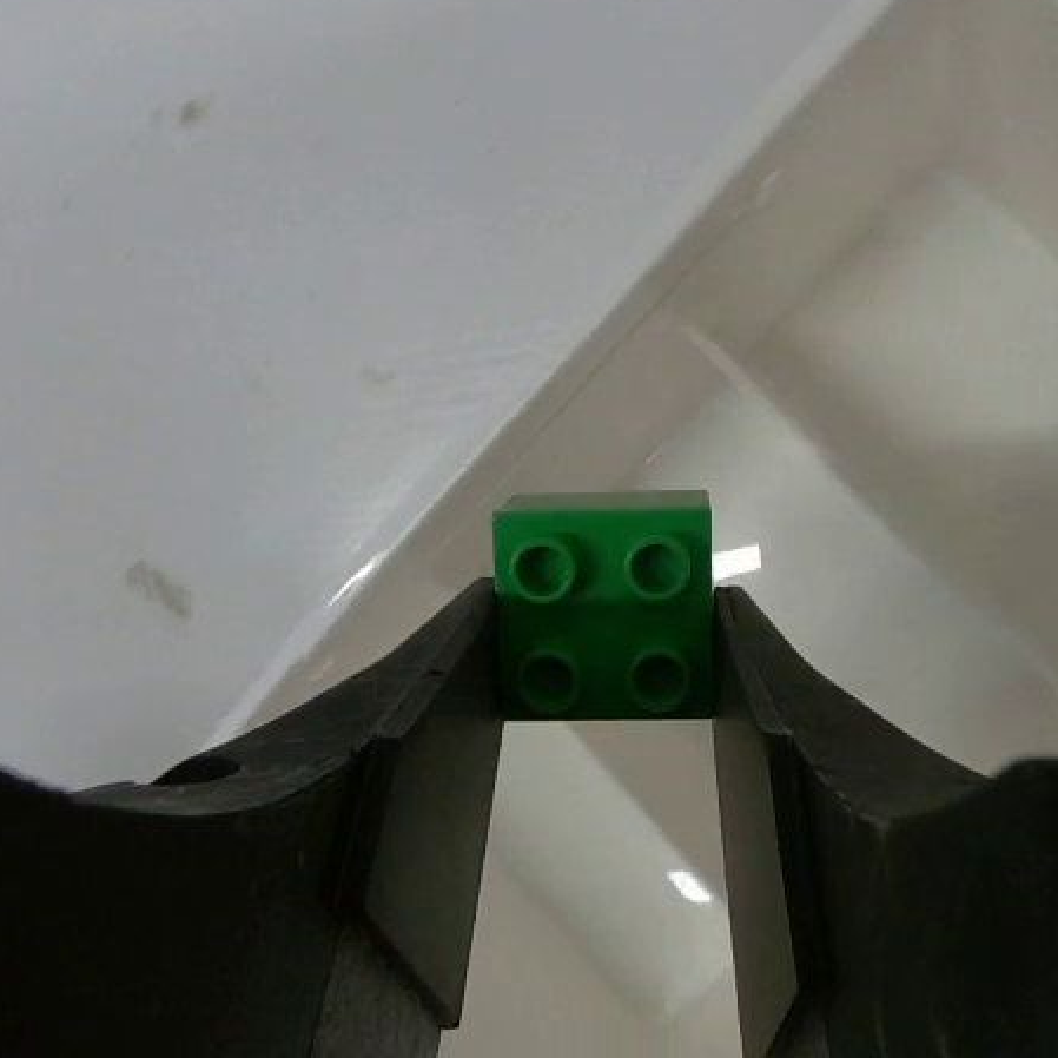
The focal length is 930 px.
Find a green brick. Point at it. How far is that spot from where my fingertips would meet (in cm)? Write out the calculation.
Where the fingertips would meet: pixel (608, 604), depth ~ 14.9 cm
Green brick: pixel (602, 573), depth ~ 13.0 cm
Ahead = object depth - fingertip depth = 13.0 - 14.9 = -1.9 cm
Right of the fingertips ~ 0.0 cm
Down from the fingertips ~ -0.7 cm
Straight-line distance = sqrt(ahead**2 + right**2 + down**2) = sqrt((-1.9)**2 + 0.0**2 + (-0.7)**2) = 2.0 cm
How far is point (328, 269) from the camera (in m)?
0.30
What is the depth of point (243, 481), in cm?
31.5
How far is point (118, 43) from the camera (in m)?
0.33
